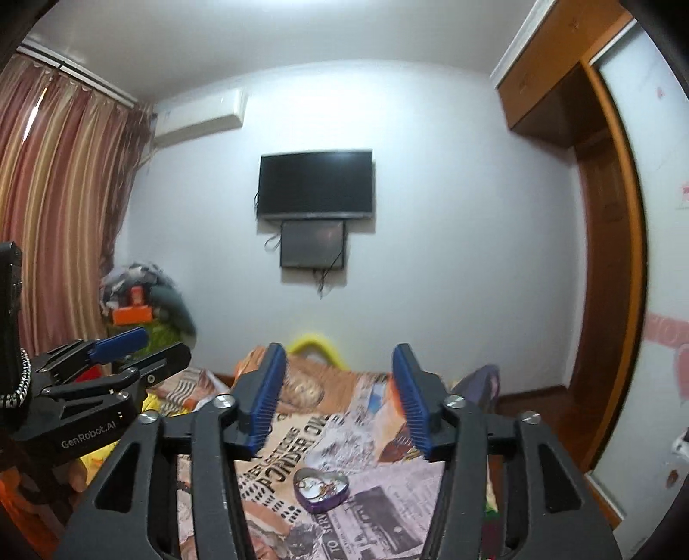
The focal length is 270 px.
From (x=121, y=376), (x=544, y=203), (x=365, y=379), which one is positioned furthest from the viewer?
(x=544, y=203)

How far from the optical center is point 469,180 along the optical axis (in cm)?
151.6

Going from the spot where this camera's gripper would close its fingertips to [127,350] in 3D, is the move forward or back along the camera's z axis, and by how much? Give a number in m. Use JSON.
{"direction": "forward", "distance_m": 0.030}

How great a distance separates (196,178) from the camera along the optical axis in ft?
5.609

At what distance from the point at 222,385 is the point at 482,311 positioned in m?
1.580

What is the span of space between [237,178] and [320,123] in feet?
2.290

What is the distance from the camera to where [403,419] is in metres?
0.714

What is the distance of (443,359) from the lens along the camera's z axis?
160.7 centimetres

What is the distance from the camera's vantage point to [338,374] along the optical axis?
1.057 metres

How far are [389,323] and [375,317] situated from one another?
0.309 ft

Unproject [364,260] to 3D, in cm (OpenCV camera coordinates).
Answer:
(17.4, -14.7, 162.3)

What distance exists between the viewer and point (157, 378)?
0.122m

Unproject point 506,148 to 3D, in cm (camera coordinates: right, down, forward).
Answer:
(124.6, -99.4, 146.2)

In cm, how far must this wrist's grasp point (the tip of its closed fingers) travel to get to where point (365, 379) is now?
97.5

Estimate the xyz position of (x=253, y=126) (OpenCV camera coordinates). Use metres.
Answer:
(-0.605, -1.161, 1.642)

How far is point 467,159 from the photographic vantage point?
1506mm

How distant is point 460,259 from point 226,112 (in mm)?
1931

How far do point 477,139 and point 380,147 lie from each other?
0.722 m

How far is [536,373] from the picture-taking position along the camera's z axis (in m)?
1.539

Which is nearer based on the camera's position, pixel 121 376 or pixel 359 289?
pixel 121 376

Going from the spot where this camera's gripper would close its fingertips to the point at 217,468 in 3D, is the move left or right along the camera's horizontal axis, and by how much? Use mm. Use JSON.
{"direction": "left", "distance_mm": 33}

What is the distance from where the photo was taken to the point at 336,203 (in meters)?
1.553

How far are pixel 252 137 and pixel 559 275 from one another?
2.504m

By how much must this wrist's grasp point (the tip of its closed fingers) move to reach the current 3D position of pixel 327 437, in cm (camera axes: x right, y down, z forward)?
(-2.0, 31.3, 40.8)

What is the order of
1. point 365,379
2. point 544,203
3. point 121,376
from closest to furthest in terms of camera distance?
point 121,376 → point 365,379 → point 544,203

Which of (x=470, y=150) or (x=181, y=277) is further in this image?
(x=181, y=277)
